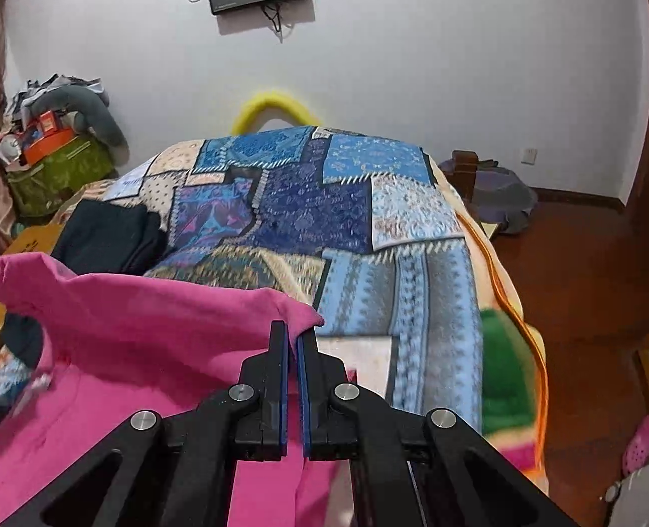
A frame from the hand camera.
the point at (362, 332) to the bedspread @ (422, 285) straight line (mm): 89
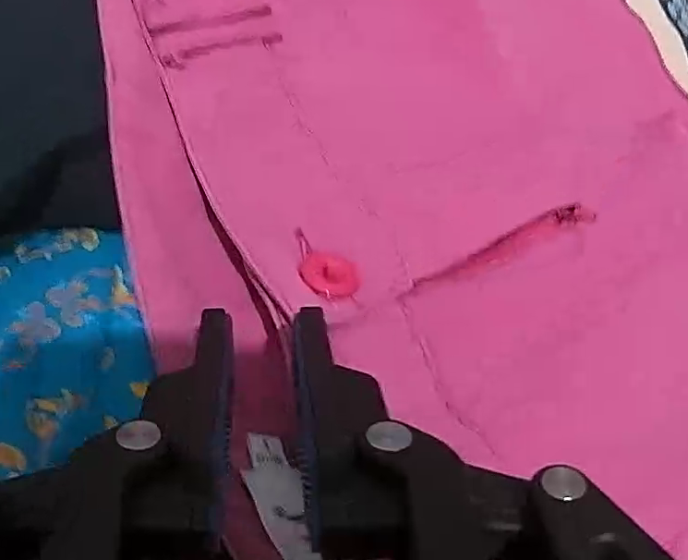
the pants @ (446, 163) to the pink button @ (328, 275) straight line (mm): 69
